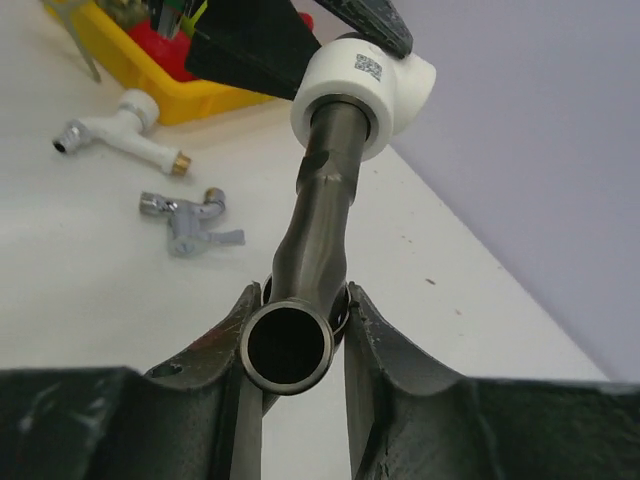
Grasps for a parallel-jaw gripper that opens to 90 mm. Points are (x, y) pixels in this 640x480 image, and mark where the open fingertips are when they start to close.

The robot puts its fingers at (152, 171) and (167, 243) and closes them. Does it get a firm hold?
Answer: No

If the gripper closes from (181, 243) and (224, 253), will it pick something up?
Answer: No

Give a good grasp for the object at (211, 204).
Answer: [[178, 196], [198, 271]]

